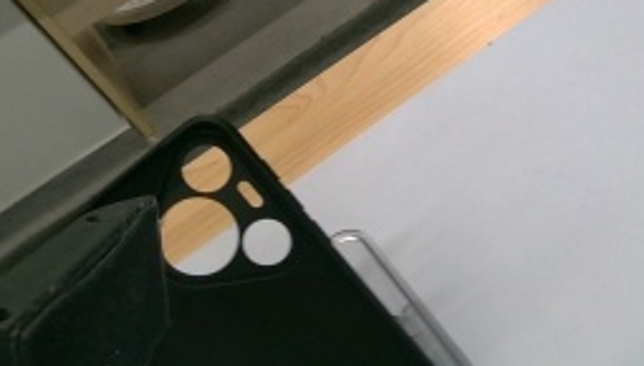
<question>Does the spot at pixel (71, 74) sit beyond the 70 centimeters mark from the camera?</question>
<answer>yes</answer>
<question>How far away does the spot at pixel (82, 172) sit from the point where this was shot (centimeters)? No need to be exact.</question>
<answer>approx. 142 centimeters</answer>
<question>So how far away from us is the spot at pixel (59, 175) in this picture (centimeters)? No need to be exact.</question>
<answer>approx. 139 centimeters</answer>
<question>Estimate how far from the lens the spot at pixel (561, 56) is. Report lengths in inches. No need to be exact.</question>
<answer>approx. 13 inches</answer>
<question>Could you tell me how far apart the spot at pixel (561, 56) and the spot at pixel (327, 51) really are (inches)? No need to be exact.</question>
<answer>approx. 46 inches</answer>
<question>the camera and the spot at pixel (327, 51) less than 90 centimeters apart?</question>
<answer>no</answer>
